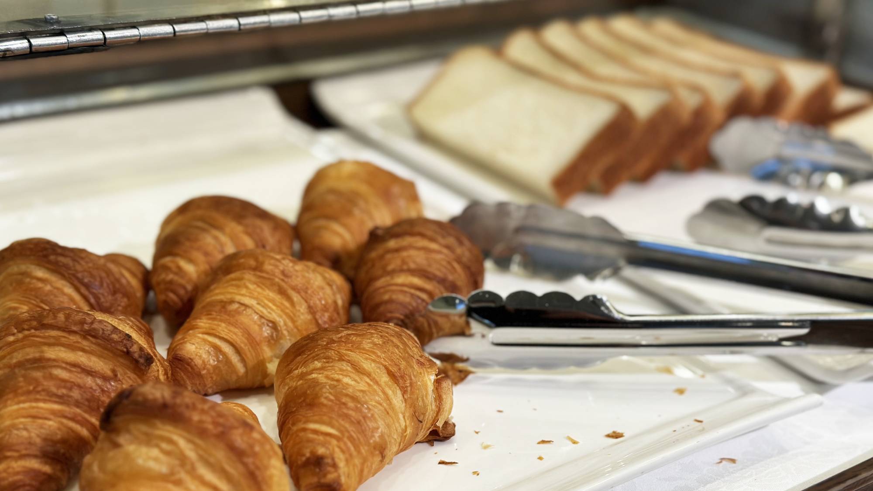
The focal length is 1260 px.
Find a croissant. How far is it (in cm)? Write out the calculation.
Location: (253, 319)
Edges: (173, 373), (331, 270)
Size in pixels = sqrt((331 - 173)^2 + (373 - 270)^2) = 189 px
Physical size: about 7.4 cm
Distance from the camera = focal length * physical size / size in pixels = 1260 * 7.4 / 189 = 49.3 cm
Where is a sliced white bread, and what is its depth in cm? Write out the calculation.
Location: (520, 123)
Edges: (422, 90), (616, 153)
Size in pixels = sqrt((616 - 422)^2 + (153 - 90)^2) = 204 px
Physical size: about 12.0 cm
Distance from the camera = focal length * physical size / size in pixels = 1260 * 12.0 / 204 = 74.1 cm
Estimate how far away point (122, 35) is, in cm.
47.8
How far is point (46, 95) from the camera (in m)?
0.72
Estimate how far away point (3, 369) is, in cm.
44.0
